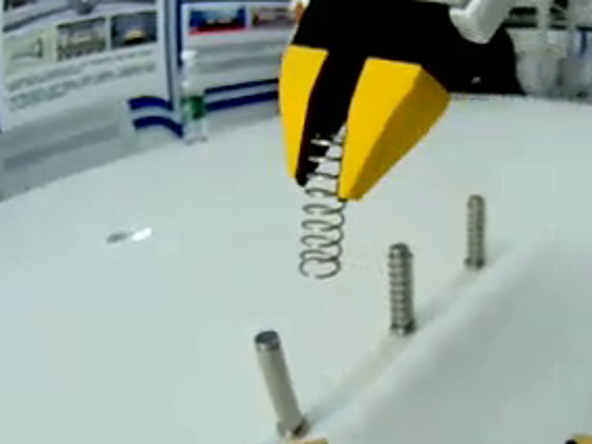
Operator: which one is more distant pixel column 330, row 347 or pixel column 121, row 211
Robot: pixel column 121, row 211
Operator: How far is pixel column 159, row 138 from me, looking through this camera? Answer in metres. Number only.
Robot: 2.286
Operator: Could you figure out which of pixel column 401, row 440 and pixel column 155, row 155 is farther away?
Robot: pixel column 155, row 155
